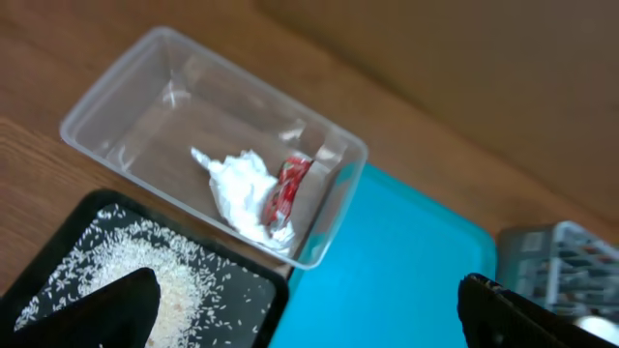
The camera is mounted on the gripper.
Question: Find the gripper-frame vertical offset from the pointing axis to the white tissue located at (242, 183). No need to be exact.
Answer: 12cm down

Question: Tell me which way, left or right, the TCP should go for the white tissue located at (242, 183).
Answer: left

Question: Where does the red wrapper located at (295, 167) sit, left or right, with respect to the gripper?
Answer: left

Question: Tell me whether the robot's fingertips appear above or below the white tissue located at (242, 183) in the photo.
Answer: below

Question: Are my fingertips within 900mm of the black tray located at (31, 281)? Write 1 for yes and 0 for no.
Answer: 1

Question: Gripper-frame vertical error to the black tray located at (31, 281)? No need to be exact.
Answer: 19cm down

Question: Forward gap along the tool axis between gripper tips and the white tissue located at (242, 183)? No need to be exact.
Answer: 30cm

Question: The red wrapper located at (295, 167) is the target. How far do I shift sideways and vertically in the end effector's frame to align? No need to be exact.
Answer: 2cm left, 12cm down

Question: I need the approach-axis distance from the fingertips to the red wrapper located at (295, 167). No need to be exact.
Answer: 36cm

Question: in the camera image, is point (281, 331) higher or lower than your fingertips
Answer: lower

